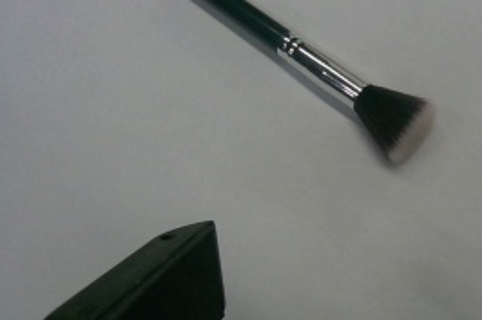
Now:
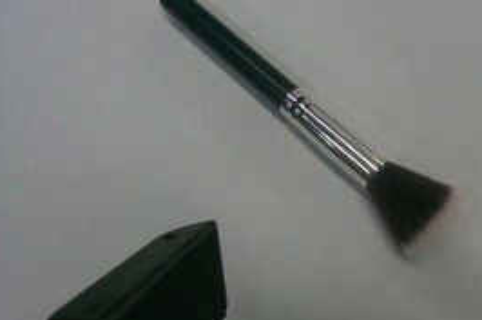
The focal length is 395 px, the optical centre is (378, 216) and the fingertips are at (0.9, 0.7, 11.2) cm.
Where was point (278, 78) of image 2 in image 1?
[274, 25]
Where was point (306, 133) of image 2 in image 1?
[301, 70]
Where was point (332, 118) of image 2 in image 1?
[323, 53]
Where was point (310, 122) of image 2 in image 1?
[304, 58]
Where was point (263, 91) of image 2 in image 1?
[261, 37]
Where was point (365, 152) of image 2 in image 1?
[352, 80]
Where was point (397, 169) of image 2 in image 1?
[377, 88]
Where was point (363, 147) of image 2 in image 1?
[351, 75]
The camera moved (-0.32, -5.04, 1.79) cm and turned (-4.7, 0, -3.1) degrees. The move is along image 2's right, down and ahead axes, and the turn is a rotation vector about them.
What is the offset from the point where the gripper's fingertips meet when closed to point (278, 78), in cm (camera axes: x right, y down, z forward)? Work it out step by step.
Match in image 1: (274, 25)
Lens distortion: small
Corrected for the turn = (274, 25) rotated by (4.7, 0, 3.1) degrees = (281, -22)
Disparity in y = -22 − 78 = -100 px
Pixels from centre = -22 − 216 = -238 px
Depth = (focal length × move down − pixels from centre × move ahead) ÷ disparity = (395 × (-5.04) − (-238) × 1.79) ÷ (-100) = (-1990.8 − (-426.02)) ÷ (-100) = -1564.78 ÷ (-100) = 15.6 cm
Right of the camera = (x − centre x) × depth ÷ focal length = (278 − 378) × 15.6 ÷ 395 = -3.9 cm
Down from the camera = (y − centre y) × depth ÷ focal length = (78 − 216) × 15.6 ÷ 395 = -5.5 cm
From the fingertips = (right, down, depth) − fingertips = (-3.9, -5.5, 15.6) − (0.9, 0.7, 11.2) = (-4.8, -6.2, 4.4) cm
Between the fingers? no
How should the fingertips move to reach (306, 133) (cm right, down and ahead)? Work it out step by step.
Match in image 1: (301, 70)
Lens distortion: small
Corrected for the turn = (301, 70) rotated by (4.7, 0, 3.1) degrees = (307, 28)
Disparity in y = 28 − 133 = -105 px
Pixels from centre = 28 − 216 = -188 px
Depth = (focal length × move down − pixels from centre × move ahead) ÷ disparity = (395 × (-5.04) − (-188) × 1.79) ÷ (-105) = (-1990.8 − (-336.52)) ÷ (-105) = -1654.28 ÷ (-105) = 15.8 cm
Right of the camera = (x − centre x) × depth ÷ focal length = (306 − 378) × 15.8 ÷ 395 = -2.9 cm
Down from the camera = (y − centre y) × depth ÷ focal length = (133 − 216) × 15.8 ÷ 395 = -3.3 cm
From the fingertips = (right, down, depth) − fingertips = (-2.9, -3.3, 15.8) − (0.9, 0.7, 11.2) = (-3.8, -4.0, 4.6) cm
Between the fingers? no
